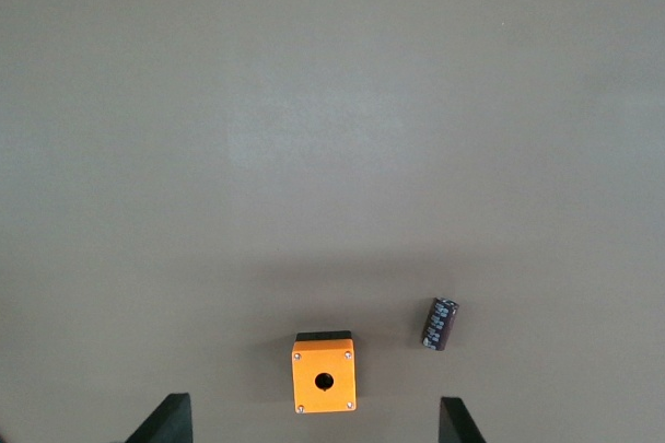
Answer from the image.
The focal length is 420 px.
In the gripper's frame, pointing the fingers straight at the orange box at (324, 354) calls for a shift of 13 mm to the left and 96 mm down.
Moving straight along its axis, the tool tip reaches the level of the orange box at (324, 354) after 318 mm.
